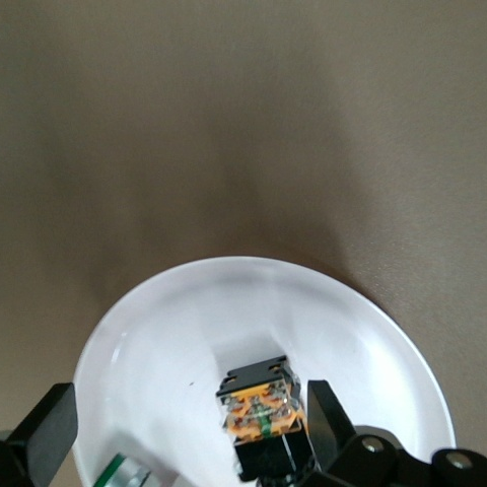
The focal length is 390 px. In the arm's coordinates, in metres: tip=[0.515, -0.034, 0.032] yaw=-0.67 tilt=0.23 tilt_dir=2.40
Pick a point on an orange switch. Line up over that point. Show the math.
Orange switch: pixel (263, 411)
Spot straight below the gripper: (211, 355)
Gap right in the image ≈ 0.029 m
Gap up in the image ≈ -0.014 m
Image right, in the arm's axes = (cos(yaw), sin(yaw)) = (cos(-0.67), sin(-0.67)) = (0.784, -0.621)
Image up, in the arm's axes = (-sin(yaw), cos(yaw)) = (0.621, 0.784)
Move = gap right * image right + gap up * image up = 0.029 * (0.784, -0.621) + (-0.014) * (0.621, 0.784) = (0.014, -0.029) m
Goal = tip + move = (0.515, -0.034) + (0.014, -0.029) = (0.529, -0.063) m
Length of the move = sqrt(0.014^2 + (-0.029)^2) = 0.032 m
Lined up to begin with (within 0.02 m)? 0.032 >= 0.02, so no
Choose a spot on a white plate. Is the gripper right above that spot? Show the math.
White plate: pixel (155, 355)
Spot straight below the gripper: (211, 355)
Gap right in the image ≈ -0.030 m
Gap up in the image ≈ -0.002 m
Image right, in the arm's axes = (cos(yaw), sin(yaw)) = (cos(-0.67), sin(-0.67)) = (0.784, -0.621)
Image up, in the arm's axes = (-sin(yaw), cos(yaw)) = (0.621, 0.784)
Move = gap right * image right + gap up * image up = -0.030 * (0.784, -0.621) + (-0.002) * (0.621, 0.784) = (-0.025, 0.017) m
Goal = tip + move = (0.515, -0.034) + (-0.025, 0.017) = (0.490, -0.017) m
Length of the move = sqrt((-0.025)^2 + 0.017^2) = 0.030 m
Lined up (within 0.02 m)? 0.030 >= 0.02, so no
